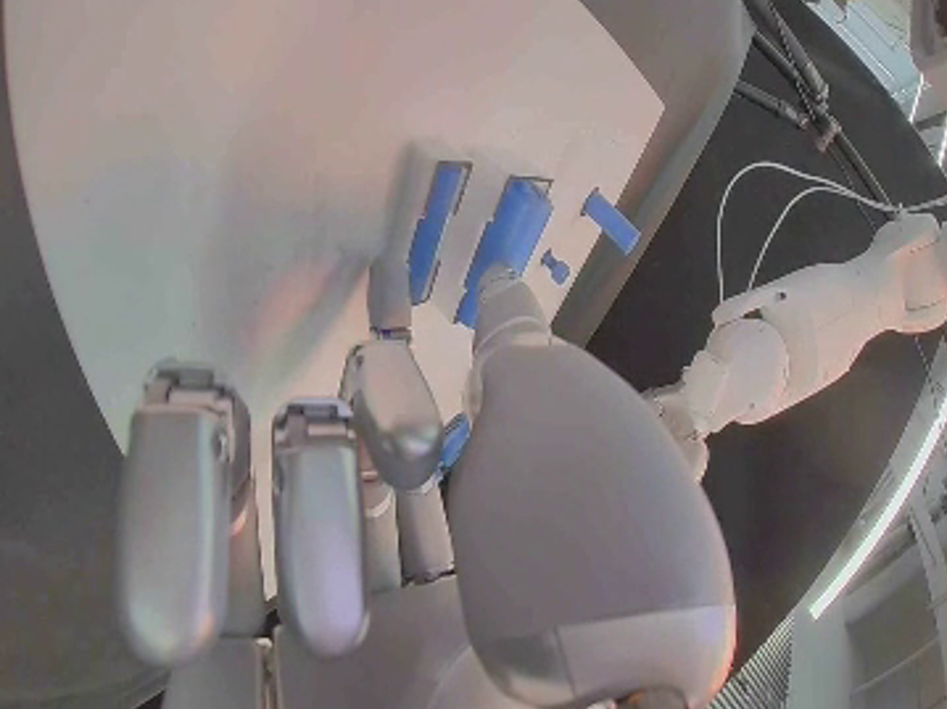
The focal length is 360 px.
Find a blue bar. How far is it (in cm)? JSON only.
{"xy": [520, 220], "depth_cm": 14.1}
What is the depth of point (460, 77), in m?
0.108
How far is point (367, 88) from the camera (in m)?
0.089
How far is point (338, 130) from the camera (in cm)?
9.1
